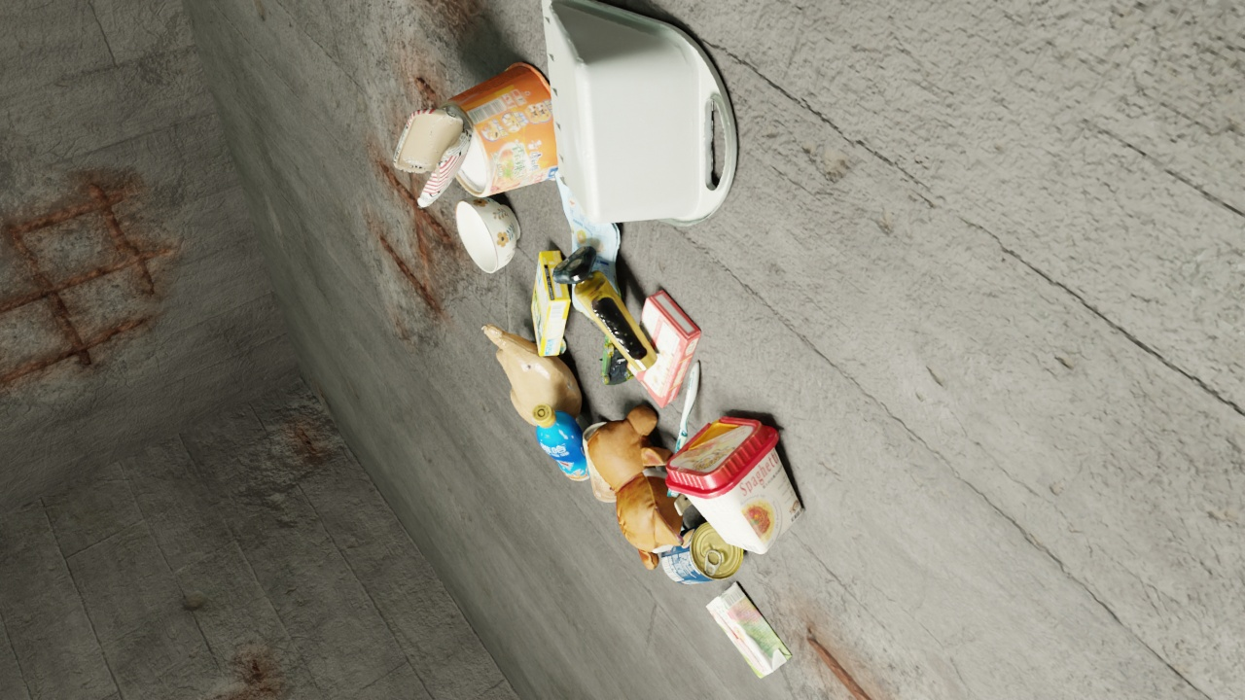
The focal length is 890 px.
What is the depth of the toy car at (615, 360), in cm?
117.5
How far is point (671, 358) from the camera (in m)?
1.080
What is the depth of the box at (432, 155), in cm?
105.6
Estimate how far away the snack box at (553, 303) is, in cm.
125.6
